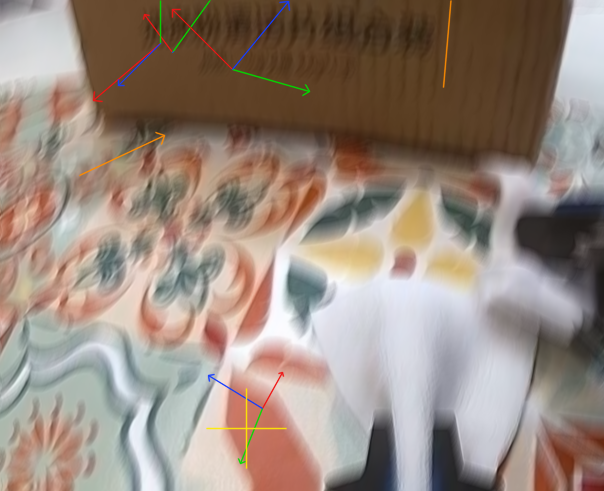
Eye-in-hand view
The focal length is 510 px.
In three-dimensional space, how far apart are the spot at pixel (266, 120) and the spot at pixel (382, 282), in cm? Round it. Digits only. 11
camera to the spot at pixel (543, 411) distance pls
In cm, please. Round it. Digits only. 12
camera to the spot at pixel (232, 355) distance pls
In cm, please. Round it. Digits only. 15
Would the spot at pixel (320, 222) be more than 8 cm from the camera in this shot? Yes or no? Yes
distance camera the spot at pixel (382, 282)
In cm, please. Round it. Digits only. 15
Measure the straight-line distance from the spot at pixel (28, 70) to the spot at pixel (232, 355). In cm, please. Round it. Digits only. 39
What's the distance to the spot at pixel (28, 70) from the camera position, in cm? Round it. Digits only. 40
